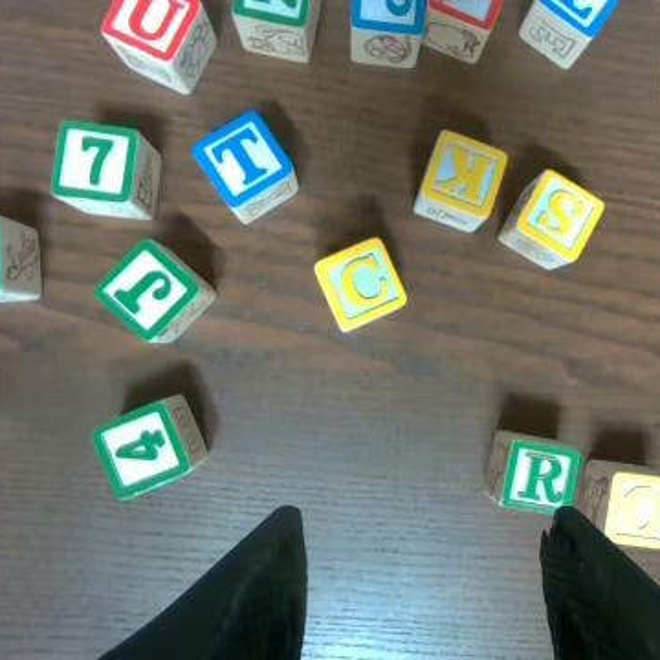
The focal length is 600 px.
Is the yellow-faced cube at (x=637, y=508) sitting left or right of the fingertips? right
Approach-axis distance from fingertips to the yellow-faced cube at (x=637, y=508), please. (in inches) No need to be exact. 5 in
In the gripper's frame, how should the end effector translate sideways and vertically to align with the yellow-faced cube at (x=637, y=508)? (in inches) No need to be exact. right by 4 in, down by 4 in
